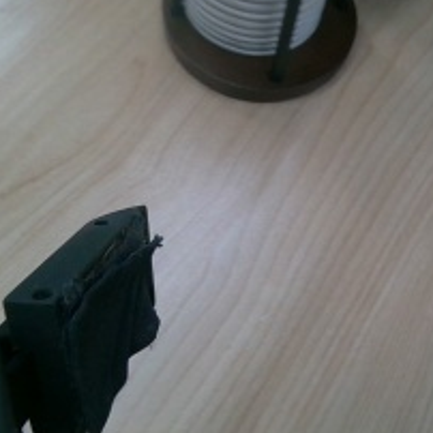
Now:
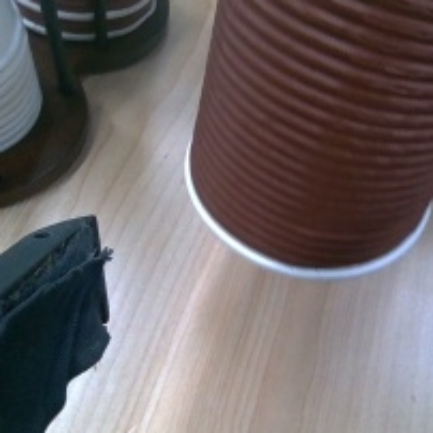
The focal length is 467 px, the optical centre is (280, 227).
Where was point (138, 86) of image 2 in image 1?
[397, 11]
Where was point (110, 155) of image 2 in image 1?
[366, 72]
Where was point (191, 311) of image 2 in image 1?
[423, 229]
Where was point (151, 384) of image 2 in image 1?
[381, 282]
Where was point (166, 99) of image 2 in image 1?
[421, 28]
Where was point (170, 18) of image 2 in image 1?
out of view
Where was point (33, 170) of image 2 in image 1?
[308, 73]
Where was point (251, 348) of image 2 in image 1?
out of view
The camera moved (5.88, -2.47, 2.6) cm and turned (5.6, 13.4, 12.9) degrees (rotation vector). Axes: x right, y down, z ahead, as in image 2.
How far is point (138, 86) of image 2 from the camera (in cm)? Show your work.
In image 1: (397, 11)
Lens distortion: small
Corrected for the turn = (397, 11) rotated by (-5.6, -13.4, -12.9) degrees = (241, 60)
Parallax in x = 241 - 138 = 103 px
Pixels from centre = 241 - 280 = -39 px
Depth = (focal length * move right - pixels from centre * move ahead) / parallax = (467 * 5.88 - (-39) * 2.6) / 103 = (2745.96 - (-101.4)) / 103 = 2847.36 / 103 = 27.6 cm
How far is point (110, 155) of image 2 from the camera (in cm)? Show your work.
In image 1: (366, 72)
Lens distortion: small
Corrected for the turn = (366, 72) rotated by (-5.6, -13.4, -12.9) degrees = (225, 119)
Parallax in x = 225 - 110 = 115 px
Pixels from centre = 225 - 280 = -55 px
Depth = (focal length * move right - pixels from centre * move ahead) / parallax = (467 * 5.88 - (-55) * 2.6) / 115 = (2745.96 - (-143)) / 115 = 2888.96 / 115 = 25.1 cm
